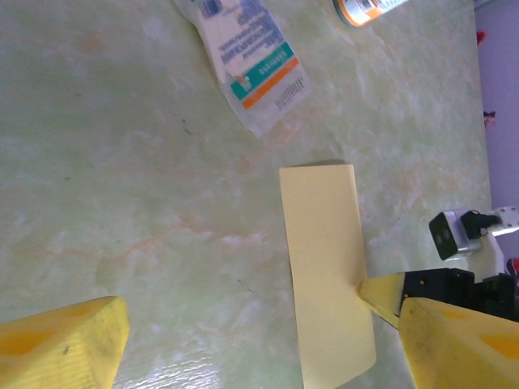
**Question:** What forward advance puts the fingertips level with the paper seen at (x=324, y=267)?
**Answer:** 6.0 in

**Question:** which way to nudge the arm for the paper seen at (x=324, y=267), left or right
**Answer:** Right

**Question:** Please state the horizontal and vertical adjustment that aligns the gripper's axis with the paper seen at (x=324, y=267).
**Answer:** Right 2.2 in; down 5.0 in

